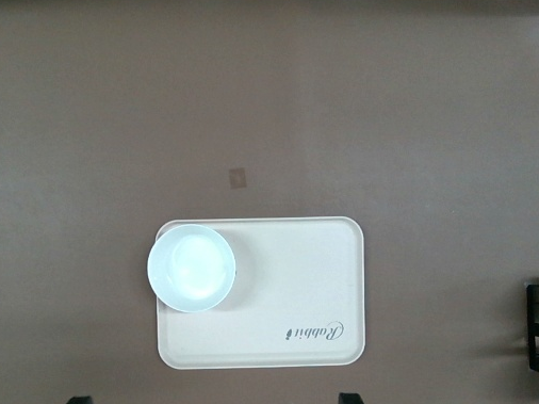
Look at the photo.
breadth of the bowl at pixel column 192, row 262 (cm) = 12
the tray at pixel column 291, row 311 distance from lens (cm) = 61
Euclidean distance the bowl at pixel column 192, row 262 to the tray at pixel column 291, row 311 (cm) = 16
